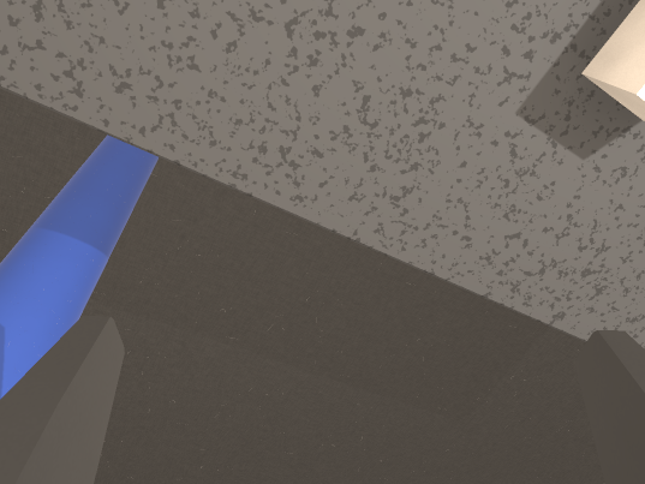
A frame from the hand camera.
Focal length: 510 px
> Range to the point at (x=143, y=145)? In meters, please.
I'd estimate 0.25 meters.
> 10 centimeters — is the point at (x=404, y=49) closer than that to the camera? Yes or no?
No.
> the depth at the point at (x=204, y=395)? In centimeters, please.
About 154 centimeters from the camera.
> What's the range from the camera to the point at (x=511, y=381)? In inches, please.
It's about 65 inches away.
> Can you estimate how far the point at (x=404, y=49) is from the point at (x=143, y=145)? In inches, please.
About 5 inches apart.
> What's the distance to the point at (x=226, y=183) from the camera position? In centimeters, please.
Approximately 26 centimeters.
